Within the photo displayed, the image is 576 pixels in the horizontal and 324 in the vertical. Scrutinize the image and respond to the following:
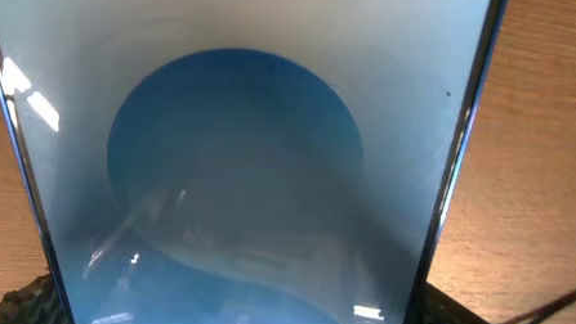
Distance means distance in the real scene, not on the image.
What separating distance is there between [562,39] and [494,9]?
0.237 metres

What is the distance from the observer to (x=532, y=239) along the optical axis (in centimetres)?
29.0

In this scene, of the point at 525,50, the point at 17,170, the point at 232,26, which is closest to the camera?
the point at 232,26

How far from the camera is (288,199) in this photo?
71 mm

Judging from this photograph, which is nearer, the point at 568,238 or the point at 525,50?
the point at 525,50

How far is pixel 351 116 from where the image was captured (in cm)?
6.5

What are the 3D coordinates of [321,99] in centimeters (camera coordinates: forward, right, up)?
(6.3, 0.5, 0.9)

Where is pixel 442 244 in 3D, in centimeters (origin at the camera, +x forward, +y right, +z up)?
(27.5, 9.6, -5.2)

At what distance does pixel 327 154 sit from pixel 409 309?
4.0 centimetres

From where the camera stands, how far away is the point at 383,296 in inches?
3.29

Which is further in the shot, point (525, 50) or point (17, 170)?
point (525, 50)

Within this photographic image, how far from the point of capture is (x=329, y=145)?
0.067 m

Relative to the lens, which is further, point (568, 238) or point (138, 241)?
point (568, 238)

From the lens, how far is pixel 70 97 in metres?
0.060

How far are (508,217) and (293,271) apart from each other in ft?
0.807

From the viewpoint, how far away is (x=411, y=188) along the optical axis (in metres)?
0.073

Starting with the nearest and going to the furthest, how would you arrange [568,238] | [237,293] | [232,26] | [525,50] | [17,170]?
1. [232,26]
2. [237,293]
3. [17,170]
4. [525,50]
5. [568,238]

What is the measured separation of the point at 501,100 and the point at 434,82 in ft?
0.716

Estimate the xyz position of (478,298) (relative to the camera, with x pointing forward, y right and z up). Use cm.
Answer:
(29.4, 12.6, -9.2)

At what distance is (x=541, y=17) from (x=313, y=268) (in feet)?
0.785

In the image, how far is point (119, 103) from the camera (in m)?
0.061

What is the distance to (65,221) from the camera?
0.069 meters

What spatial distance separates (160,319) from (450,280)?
0.810 feet
